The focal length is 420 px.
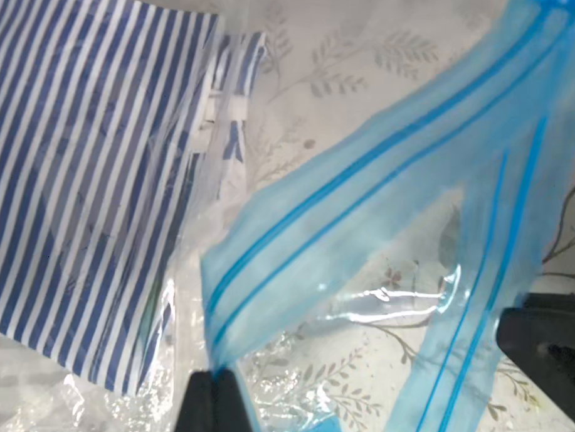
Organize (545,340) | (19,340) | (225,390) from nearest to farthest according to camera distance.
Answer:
(225,390) < (545,340) < (19,340)

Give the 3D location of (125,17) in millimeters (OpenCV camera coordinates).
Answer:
(-103, -118, 241)

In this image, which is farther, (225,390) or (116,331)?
(116,331)

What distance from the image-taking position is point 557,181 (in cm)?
26.7

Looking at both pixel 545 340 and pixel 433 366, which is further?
pixel 433 366

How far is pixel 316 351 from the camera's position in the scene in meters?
0.246

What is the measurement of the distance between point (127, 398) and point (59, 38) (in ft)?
0.666

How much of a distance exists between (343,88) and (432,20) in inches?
2.78

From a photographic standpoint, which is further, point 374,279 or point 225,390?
point 374,279

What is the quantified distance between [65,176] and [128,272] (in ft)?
0.211

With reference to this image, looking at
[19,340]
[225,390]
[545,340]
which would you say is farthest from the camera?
[19,340]

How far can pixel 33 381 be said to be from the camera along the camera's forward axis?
0.228 m

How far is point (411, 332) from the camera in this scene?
0.252 m

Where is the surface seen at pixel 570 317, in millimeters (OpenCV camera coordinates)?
(89, 29, 162)

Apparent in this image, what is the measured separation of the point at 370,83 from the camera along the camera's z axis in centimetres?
26.4

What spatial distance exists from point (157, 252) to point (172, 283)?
0.018m

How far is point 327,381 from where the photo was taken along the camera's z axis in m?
0.245

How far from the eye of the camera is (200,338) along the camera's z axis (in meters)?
0.239

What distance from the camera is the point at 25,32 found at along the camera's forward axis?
230 millimetres

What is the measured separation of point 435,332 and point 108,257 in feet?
0.593

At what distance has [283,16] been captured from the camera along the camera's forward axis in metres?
0.263

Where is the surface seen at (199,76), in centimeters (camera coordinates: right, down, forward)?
(-5.5, -8.0, 24.5)

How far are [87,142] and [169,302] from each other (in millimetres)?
99
